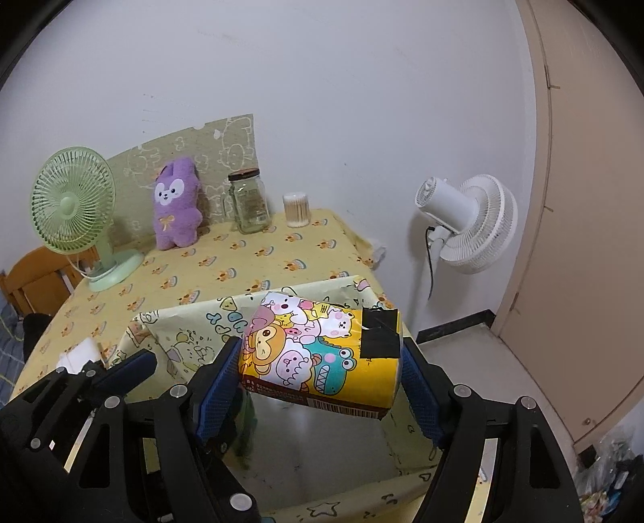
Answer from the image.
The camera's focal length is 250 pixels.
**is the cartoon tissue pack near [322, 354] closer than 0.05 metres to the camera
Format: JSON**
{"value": false}

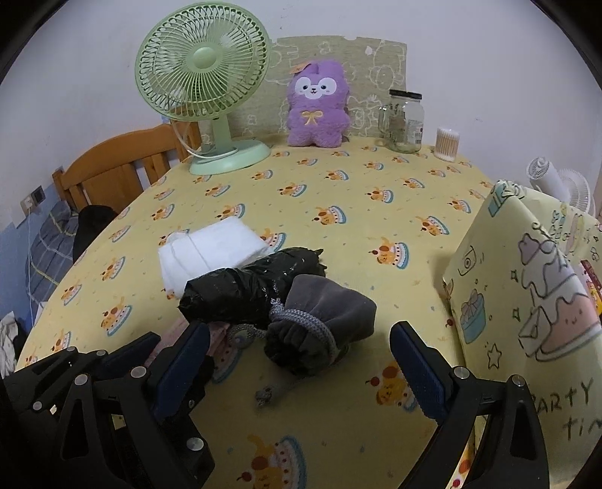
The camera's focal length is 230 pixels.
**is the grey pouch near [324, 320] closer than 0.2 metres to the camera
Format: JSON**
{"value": true}

